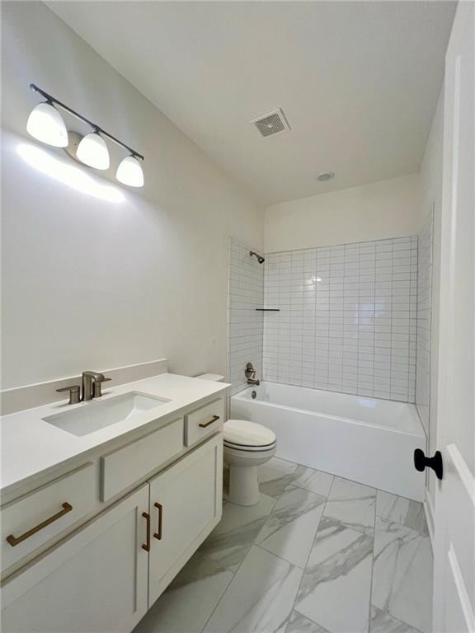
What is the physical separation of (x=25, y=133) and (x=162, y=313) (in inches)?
40.2

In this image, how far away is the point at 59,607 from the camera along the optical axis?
2.23 feet

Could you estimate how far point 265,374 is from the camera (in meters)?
3.05

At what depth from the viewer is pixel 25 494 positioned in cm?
61

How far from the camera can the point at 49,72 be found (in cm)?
108

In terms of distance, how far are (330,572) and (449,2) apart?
2.60m

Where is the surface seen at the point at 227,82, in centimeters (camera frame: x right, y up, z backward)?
(-6, 130, -141)

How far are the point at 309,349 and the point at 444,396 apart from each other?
2.18 meters

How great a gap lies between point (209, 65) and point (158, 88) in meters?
0.34

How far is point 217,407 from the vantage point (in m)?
1.33

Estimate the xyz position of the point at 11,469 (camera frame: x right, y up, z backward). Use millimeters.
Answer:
(-553, -375, -622)

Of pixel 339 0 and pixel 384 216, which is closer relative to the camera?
pixel 339 0

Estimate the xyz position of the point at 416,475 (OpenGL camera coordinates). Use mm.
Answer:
(1247, -1109, -1773)

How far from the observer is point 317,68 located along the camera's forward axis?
1.33 meters

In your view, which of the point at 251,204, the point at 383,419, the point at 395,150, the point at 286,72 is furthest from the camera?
the point at 251,204

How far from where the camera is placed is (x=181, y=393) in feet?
4.09

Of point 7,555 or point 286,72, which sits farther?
point 286,72

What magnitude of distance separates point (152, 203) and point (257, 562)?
209 cm

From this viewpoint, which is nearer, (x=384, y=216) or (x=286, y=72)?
(x=286, y=72)

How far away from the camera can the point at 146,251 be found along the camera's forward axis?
1.54 m

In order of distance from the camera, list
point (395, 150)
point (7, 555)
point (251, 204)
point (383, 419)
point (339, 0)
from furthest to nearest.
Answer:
point (251, 204) > point (383, 419) > point (395, 150) > point (339, 0) > point (7, 555)

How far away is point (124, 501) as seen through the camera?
0.85 meters

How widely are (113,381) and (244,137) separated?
6.10 ft
